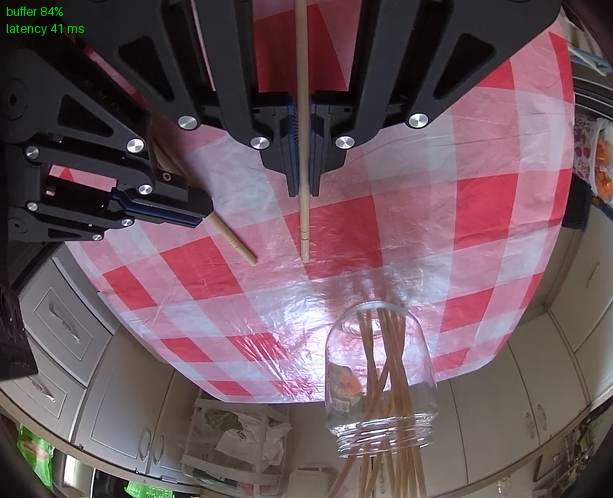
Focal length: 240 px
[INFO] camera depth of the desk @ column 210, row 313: 0.21m.
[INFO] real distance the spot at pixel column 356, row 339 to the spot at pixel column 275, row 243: 0.09m.
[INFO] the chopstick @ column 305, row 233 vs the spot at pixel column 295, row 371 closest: The chopstick @ column 305, row 233.
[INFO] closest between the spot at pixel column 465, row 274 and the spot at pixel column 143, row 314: The spot at pixel column 465, row 274.
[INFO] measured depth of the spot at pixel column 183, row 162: 0.12m.
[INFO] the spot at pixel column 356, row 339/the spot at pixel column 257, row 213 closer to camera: The spot at pixel column 257, row 213.
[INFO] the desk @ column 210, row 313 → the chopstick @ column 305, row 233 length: 0.13m.
